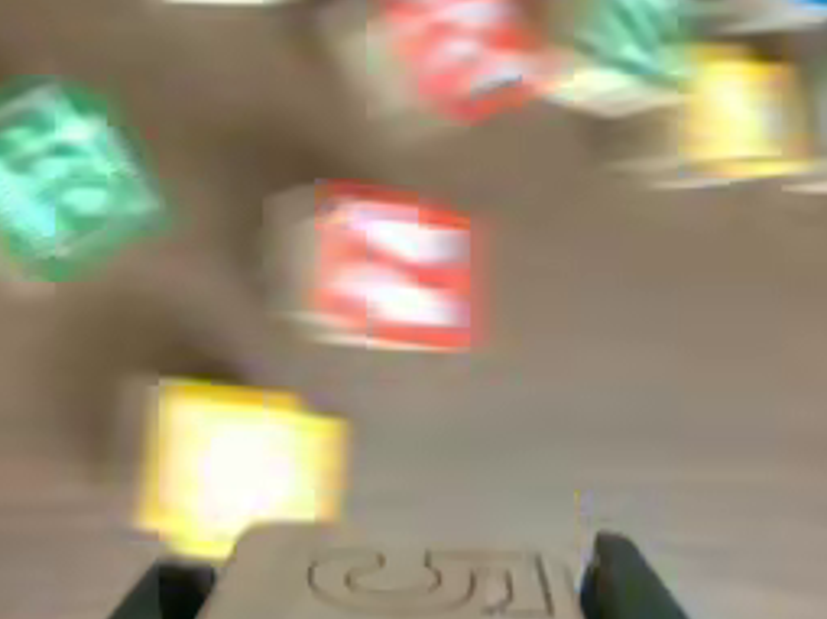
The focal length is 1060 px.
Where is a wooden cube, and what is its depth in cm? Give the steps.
Location: (371, 247)
Endpoints: (372, 189), (372, 345)
Apparent size = 345 - 189 = 156 px
Real size ~ 3.4 cm
Depth = focal length * real size / apparent size = 1060 * 3.4 / 156 = 23.1 cm
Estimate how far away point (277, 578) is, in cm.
8.7
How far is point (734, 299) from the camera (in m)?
0.29
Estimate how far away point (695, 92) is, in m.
0.28
